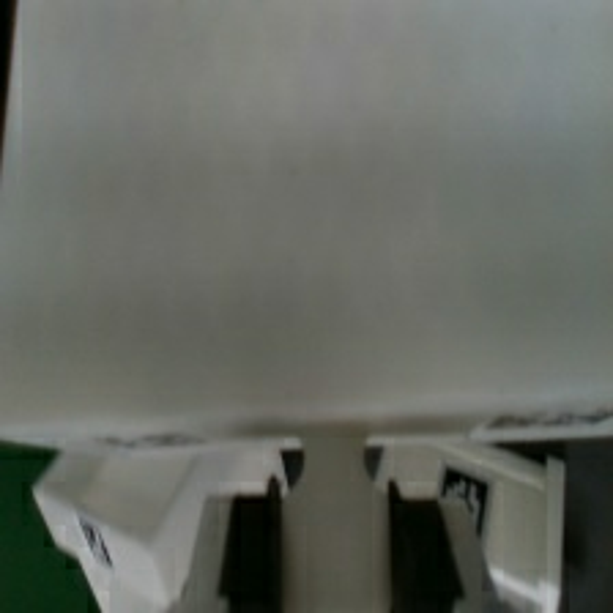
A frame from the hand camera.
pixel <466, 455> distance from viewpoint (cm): 20.7
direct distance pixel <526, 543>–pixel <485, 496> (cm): 2.0
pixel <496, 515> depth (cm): 20.6
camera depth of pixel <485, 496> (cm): 20.9
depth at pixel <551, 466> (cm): 20.8
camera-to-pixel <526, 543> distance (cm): 19.9
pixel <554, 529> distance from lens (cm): 19.8
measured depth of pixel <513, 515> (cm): 20.4
